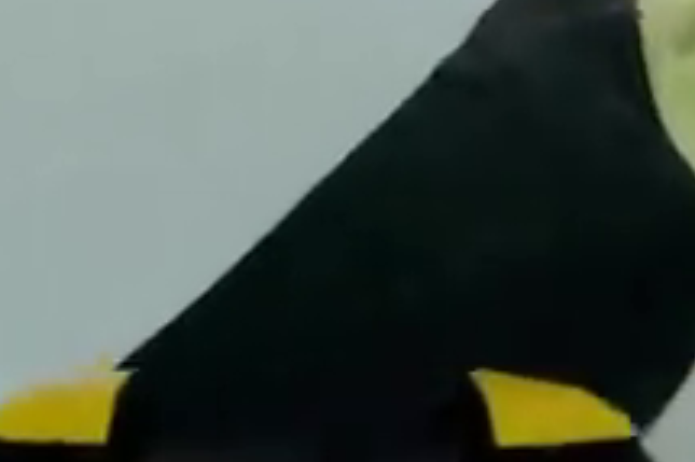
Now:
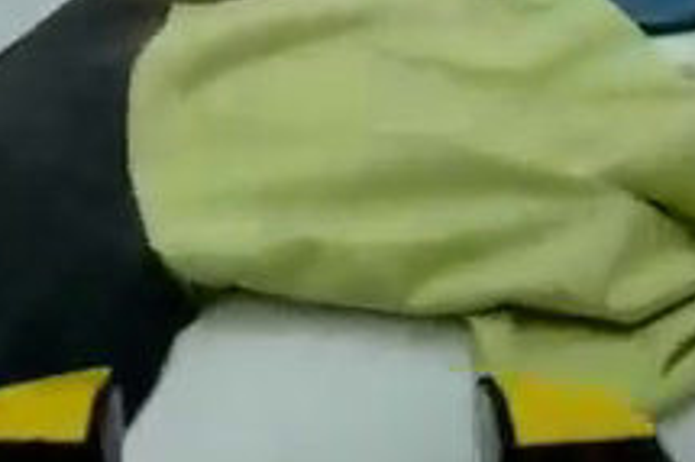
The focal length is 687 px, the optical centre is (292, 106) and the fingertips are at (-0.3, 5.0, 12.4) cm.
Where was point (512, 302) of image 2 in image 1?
out of view
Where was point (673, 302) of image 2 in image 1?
out of view
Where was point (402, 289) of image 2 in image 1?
out of view
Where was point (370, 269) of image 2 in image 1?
out of view
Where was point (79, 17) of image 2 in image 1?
out of view
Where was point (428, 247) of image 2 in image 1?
out of view
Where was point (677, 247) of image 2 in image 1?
out of view
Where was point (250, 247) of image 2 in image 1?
out of view
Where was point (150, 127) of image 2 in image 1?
[668, 84]
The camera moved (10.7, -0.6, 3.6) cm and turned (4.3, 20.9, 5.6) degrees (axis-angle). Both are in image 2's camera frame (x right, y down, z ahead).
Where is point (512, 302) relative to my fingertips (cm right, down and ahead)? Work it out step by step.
In image 1: out of view, so can't triangulate
Estimated depth: about 19.5 cm
Right of the camera: about 6.7 cm
Down from the camera: about 5.9 cm
From the fingertips = (right, down, depth) - fingertips = (6.7, 5.9, 19.5) - (-0.3, 5.0, 12.4) = (7.0, 0.9, 7.1) cm
Between the fingers? no
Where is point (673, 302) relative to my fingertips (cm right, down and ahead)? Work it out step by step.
In image 1: out of view, so can't triangulate
Estimated depth: about 19.2 cm
Right of the camera: about 12.4 cm
Down from the camera: about 6.4 cm
From the fingertips = (right, down, depth) - fingertips = (12.4, 6.4, 19.2) - (-0.3, 5.0, 12.4) = (12.7, 1.4, 6.8) cm
Between the fingers? no
